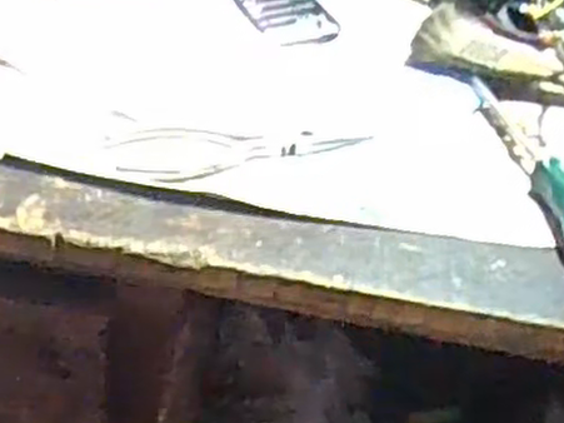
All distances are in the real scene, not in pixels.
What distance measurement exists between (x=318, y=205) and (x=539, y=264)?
115 mm

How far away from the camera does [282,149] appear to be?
20.28 inches

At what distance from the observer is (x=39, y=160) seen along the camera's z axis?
483 mm

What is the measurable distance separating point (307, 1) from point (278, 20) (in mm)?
38

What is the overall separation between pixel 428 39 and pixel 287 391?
24.8 centimetres

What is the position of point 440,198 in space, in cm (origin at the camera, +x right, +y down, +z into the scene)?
(8.5, -0.7, 49.8)

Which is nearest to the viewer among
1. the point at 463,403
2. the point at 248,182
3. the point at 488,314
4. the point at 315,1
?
the point at 488,314

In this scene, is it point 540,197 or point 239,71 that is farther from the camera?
point 239,71

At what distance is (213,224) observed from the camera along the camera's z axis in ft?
1.497

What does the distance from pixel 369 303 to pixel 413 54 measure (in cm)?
23.5

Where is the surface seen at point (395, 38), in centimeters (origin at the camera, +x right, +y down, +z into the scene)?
(7.8, -12.0, 63.3)

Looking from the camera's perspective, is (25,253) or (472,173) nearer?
(25,253)

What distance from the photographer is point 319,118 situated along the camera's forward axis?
0.542 metres

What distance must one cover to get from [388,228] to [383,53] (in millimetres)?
188

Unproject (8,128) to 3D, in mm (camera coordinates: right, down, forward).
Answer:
(-153, -47, 501)

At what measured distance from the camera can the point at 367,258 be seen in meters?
0.451

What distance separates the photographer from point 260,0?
2.158 ft

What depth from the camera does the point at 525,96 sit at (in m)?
0.594

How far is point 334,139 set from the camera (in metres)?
0.530

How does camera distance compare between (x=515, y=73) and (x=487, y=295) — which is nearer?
(x=487, y=295)

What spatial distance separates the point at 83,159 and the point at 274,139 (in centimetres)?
11.0

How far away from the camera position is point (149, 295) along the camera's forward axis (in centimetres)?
51.8

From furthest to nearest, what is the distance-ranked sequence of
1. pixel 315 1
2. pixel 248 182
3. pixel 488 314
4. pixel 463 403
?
1. pixel 315 1
2. pixel 463 403
3. pixel 248 182
4. pixel 488 314
